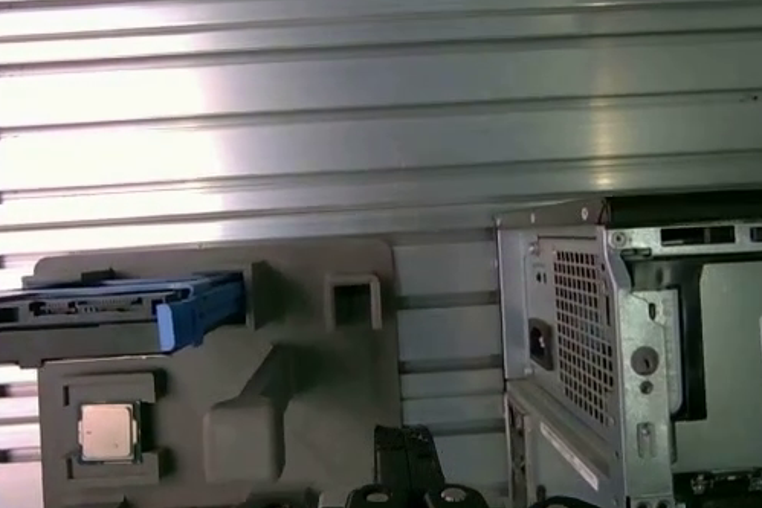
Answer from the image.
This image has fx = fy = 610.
Applying a synthetic depth-of-field filter focused right near the lens, which would lose more detail, the processor chip at pixel <110, 429> or the disk?
A: the disk
B: the processor chip
B

Suppose a depth-based mist overlay is applied to the picture. Which of the processor chip at pixel <110, 429> or the disk would be hidden less by the mist?
A: the disk
B: the processor chip
A

To drag a selection box from the center of the disk to the center of the processor chip at pixel <110, 429> in top-origin pixel coordinates, would the y displacement be negative or positive?
A: negative
B: positive
B

